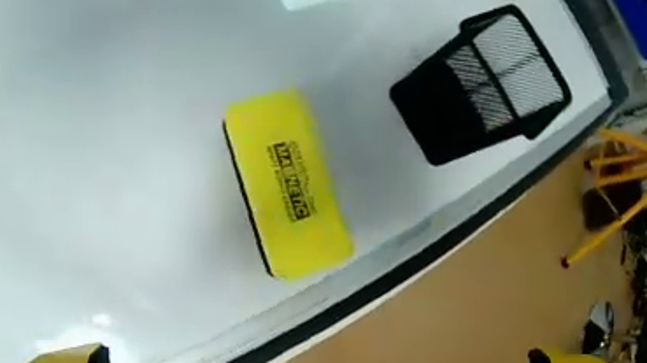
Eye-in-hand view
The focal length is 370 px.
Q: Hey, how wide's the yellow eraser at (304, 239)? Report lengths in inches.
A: 2.0 in
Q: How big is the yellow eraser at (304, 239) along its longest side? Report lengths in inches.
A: 4.2 in
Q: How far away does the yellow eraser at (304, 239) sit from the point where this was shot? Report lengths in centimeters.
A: 20.7 cm
